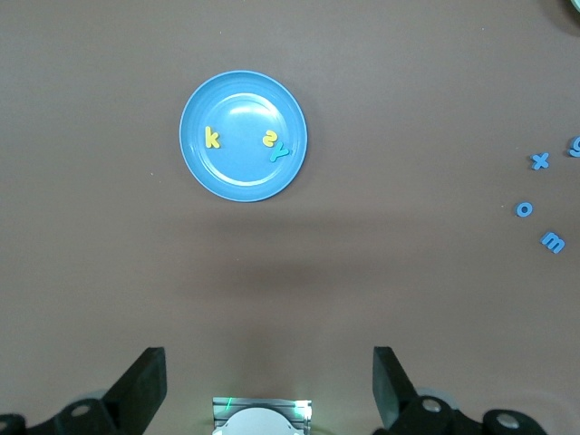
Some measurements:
sensor-to-blue plate at (x=243, y=178) distance:
57.3 centimeters
Euclidean the point at (x=300, y=296)–the blue plate at (x=243, y=178):
23.3 centimeters
dist the point at (x=98, y=102) to the point at (x=386, y=238):
52.0 centimeters
spatial distance the point at (x=360, y=71) to the point at (x=562, y=339):
60.4 centimeters
distance between the point at (x=432, y=271) and the point at (x=435, y=131):
23.8 centimeters
depth reading for the point at (x=432, y=271):
61.3 centimeters
